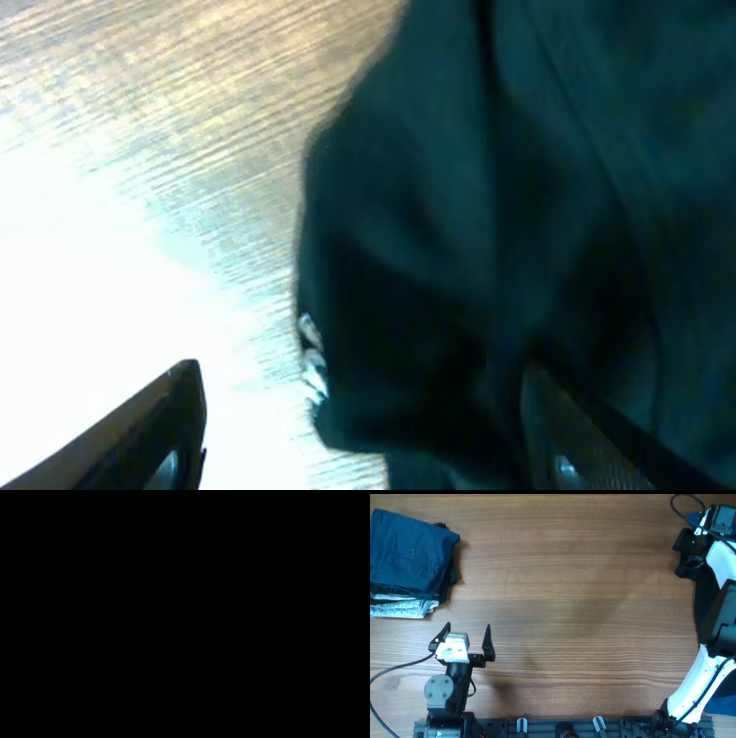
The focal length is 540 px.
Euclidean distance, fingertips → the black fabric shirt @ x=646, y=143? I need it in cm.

8.0 cm.

